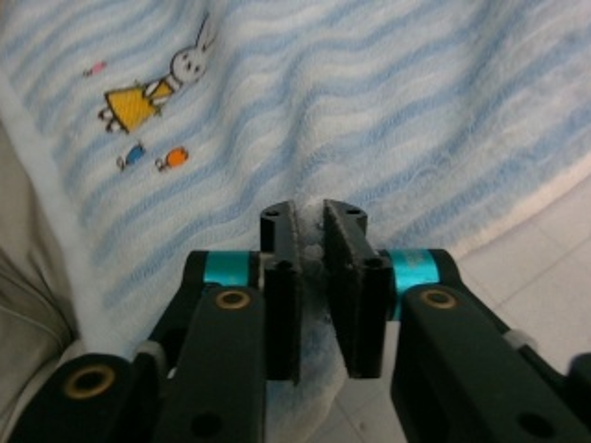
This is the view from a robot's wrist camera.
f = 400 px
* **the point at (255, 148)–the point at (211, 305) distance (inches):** 2.8
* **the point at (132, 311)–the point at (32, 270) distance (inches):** 8.8
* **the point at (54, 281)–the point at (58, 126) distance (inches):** 6.6
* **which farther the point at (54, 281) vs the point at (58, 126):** point at (54, 281)
